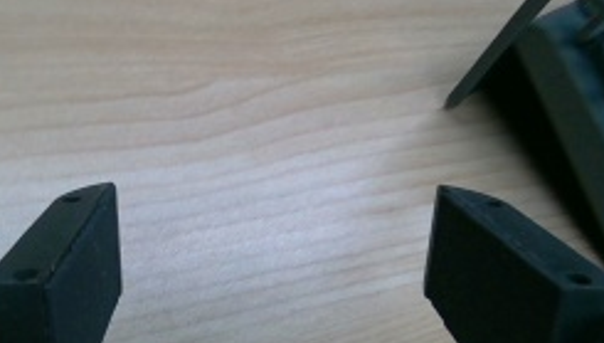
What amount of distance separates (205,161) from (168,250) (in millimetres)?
32

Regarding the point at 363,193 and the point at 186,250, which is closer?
the point at 186,250

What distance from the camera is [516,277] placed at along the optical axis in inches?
3.16

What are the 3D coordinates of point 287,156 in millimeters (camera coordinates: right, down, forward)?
(-5, -5, 173)

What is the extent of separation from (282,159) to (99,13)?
0.266 feet

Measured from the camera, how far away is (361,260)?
0.16 meters

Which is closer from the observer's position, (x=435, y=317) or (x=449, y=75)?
(x=435, y=317)

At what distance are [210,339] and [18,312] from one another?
0.08 metres

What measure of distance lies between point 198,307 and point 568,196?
0.14 metres

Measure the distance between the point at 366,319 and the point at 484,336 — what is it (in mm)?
67

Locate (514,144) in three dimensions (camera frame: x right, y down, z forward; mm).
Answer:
(76, -10, 208)

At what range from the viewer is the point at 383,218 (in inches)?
6.77

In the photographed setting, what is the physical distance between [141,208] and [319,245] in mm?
53

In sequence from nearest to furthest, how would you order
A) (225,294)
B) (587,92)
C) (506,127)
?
1. (225,294)
2. (587,92)
3. (506,127)

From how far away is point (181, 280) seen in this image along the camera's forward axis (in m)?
0.14

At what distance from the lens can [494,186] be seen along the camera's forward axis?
0.637 ft

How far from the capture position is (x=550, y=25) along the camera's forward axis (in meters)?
0.17

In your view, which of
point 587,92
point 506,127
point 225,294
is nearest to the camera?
point 225,294

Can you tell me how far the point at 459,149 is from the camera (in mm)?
198

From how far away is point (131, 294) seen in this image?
13.3 centimetres

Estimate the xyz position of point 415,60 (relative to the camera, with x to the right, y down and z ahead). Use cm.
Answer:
(4.2, -4.2, 21.6)

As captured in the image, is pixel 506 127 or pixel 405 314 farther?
pixel 506 127

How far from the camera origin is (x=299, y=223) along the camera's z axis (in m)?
0.16
